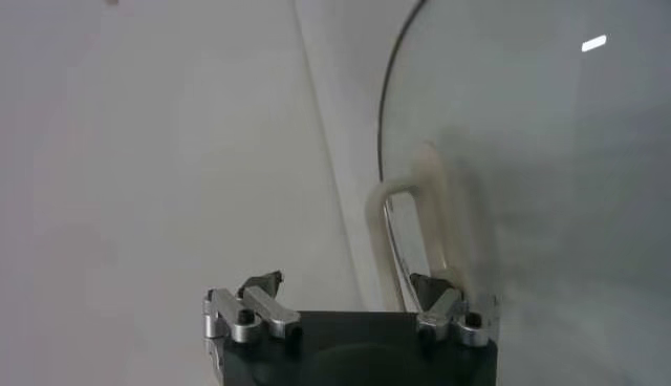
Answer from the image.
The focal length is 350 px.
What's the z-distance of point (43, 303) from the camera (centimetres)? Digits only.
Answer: 47.2
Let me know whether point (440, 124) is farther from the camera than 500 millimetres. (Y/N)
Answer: N
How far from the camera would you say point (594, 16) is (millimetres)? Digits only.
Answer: 126
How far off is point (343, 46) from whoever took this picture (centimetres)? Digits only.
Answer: 36.9
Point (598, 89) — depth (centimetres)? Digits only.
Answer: 13.1
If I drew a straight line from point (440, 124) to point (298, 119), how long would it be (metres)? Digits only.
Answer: 0.314
